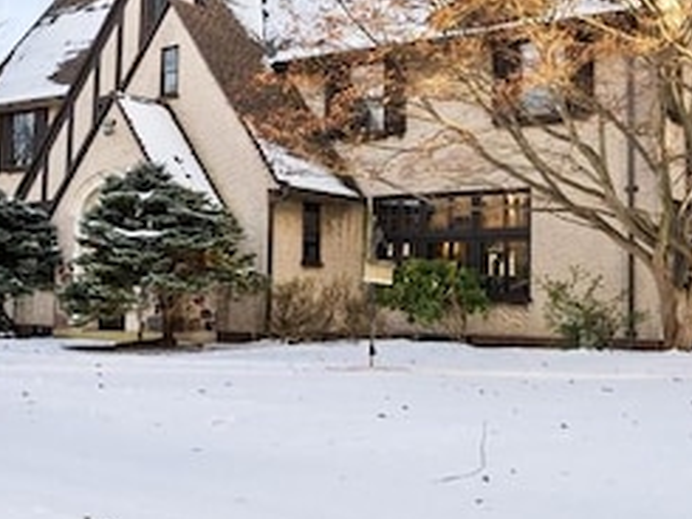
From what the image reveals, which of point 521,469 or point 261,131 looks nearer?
point 521,469

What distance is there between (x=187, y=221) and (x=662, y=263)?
26.6 feet

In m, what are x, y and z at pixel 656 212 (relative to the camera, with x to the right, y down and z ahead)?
(5.42, -0.81, 17.29)

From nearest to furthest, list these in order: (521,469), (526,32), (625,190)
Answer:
(521,469), (526,32), (625,190)

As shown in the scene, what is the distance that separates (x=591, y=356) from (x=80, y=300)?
8761 mm

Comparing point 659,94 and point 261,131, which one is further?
point 261,131

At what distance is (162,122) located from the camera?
20223 mm

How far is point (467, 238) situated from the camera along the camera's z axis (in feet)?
64.8

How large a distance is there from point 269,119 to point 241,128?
0.61 meters

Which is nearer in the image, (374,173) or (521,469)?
(521,469)

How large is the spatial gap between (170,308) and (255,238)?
2059 mm

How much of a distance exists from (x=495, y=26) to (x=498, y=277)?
5812 mm

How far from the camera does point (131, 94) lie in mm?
21297

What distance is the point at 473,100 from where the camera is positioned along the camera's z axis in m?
15.8

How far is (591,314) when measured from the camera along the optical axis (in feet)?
54.8

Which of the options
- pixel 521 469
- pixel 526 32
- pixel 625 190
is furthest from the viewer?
pixel 625 190

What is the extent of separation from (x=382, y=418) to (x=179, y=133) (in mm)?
13110

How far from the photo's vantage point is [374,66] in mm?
17010

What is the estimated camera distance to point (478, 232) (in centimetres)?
1963

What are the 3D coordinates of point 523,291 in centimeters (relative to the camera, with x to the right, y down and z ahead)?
(337, 60, 1891)

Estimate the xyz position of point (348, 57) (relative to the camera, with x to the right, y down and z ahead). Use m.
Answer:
(0.07, -3.54, 17.58)

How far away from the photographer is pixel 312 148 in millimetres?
19932

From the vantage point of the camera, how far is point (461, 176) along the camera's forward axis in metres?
19.4
